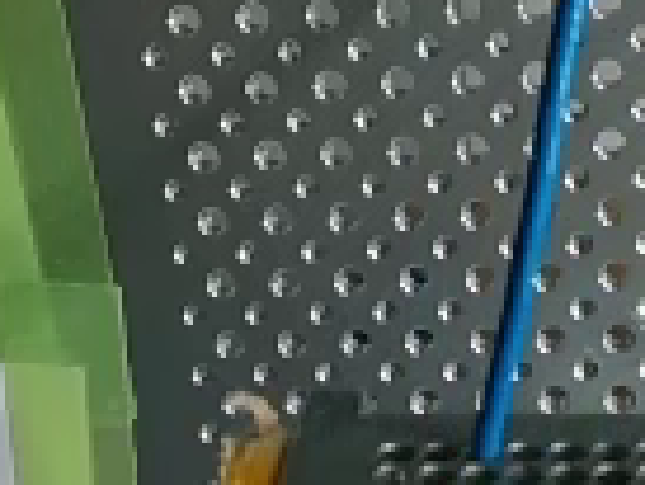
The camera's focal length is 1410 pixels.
* **the surface at (628, 388) range from camera:** 0.424 m
* **the surface at (82, 430) camera depth:** 0.465 m
* **range the surface at (388, 393) to the surface at (350, 200):** 0.063 m
* **camera depth of the surface at (515, 138):** 0.404 m
